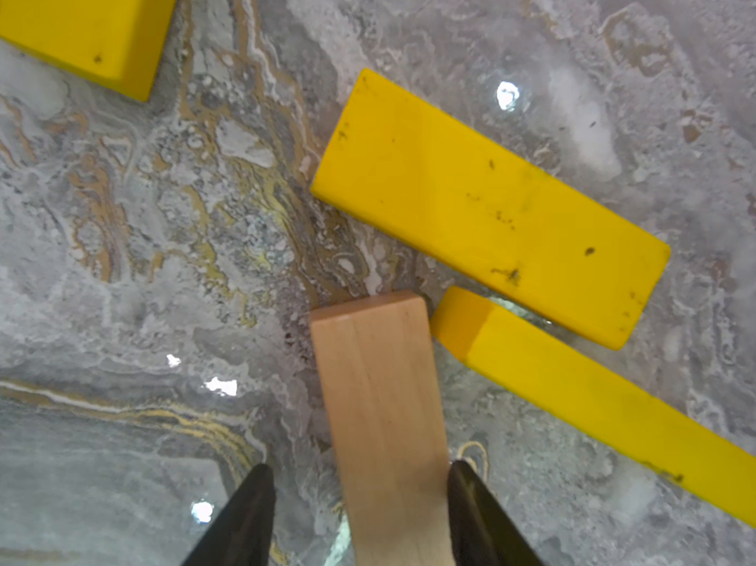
The in-plane displacement between the gripper axis and the yellow bar @ column 411, row 172 amounts to 12 millimetres right and 68 millimetres up.
Horizontally, the bright yellow rectangular block @ column 492, row 338 is offset from the gripper to the right.
The camera sees the bright yellow rectangular block @ column 492, row 338 at a depth of 78 millimetres.
Relative to the camera, the yellow bar @ column 411, row 172 sits at a depth of 87 millimetres.
To aim directly at the bright yellow rectangular block @ column 492, row 338, the end effector must shift, in its own camera frame, up.
